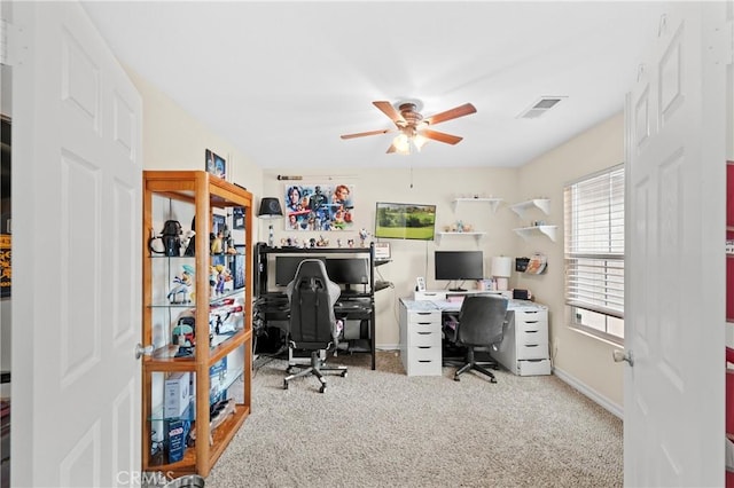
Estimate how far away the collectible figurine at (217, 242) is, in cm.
220.3
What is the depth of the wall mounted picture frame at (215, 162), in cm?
294.5
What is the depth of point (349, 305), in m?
3.64
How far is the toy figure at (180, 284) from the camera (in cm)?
206.1
